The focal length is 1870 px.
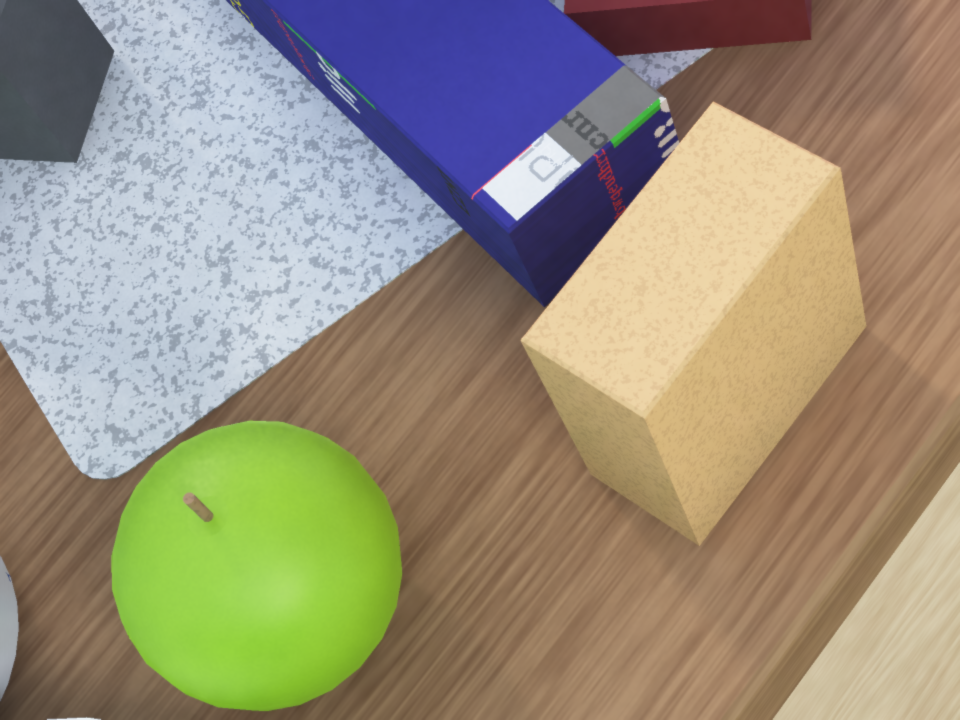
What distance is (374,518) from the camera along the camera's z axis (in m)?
0.396

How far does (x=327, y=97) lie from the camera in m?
0.494

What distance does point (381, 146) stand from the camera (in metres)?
0.479

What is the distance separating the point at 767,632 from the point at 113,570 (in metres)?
0.141

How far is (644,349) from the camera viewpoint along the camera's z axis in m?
0.361

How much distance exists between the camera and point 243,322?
0.472 meters

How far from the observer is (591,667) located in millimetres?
410

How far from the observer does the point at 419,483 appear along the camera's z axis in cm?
44.0

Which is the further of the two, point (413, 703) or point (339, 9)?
point (339, 9)

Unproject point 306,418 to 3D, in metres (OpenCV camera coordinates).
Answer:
(-0.042, 0.014, 0.456)

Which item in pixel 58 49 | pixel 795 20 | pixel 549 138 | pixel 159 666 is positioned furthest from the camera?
pixel 58 49

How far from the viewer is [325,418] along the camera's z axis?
0.454 m

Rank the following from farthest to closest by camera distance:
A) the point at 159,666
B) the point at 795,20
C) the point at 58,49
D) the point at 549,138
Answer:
1. the point at 58,49
2. the point at 795,20
3. the point at 549,138
4. the point at 159,666

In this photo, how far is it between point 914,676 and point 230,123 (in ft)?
2.064

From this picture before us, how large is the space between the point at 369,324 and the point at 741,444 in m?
0.107

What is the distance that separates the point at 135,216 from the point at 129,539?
0.130 metres

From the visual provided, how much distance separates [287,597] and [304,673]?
0.063 feet

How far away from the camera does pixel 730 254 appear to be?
1.197 feet

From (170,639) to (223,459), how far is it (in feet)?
0.127

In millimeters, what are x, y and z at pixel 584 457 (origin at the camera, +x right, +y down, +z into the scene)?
(23, 22, 419)

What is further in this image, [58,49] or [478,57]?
[58,49]

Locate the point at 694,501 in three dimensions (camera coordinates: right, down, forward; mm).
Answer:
(46, 30, 398)
